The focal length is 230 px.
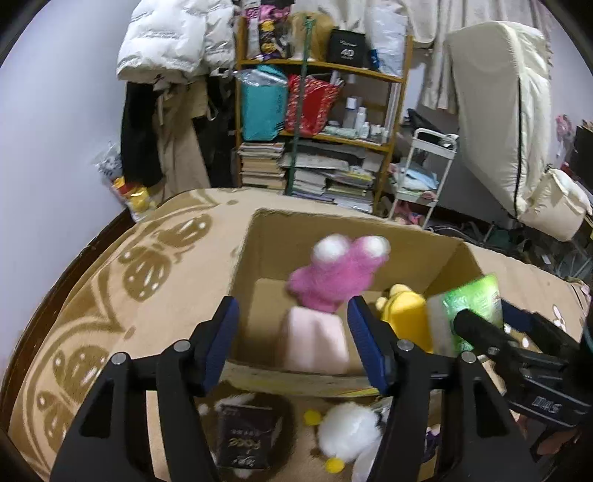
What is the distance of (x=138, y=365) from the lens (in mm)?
62

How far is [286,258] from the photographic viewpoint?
25.4cm

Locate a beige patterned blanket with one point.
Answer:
(111, 297)

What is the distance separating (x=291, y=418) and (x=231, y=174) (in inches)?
42.24

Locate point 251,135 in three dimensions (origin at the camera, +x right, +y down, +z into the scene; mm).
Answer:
(-177, -453, 886)

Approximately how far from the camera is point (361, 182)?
101.8 centimetres

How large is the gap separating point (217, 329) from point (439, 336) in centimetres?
14.7

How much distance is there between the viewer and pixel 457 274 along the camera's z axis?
8.70 inches

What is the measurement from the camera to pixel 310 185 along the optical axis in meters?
1.059

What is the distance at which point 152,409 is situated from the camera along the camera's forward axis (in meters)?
0.150

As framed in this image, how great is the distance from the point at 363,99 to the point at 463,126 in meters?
0.519

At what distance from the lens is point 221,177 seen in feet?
3.552

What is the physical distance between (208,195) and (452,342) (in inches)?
19.39

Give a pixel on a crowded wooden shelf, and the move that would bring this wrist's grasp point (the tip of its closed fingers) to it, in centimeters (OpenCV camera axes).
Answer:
(319, 108), offset (10.6, -57.8, 68.2)

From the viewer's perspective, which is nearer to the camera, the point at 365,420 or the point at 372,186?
the point at 365,420

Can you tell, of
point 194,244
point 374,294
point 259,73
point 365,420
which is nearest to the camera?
point 365,420

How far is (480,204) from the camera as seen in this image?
3.757 feet

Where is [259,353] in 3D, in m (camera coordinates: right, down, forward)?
(-0.034, 0.115, 0.215)

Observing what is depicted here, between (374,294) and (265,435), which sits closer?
(265,435)
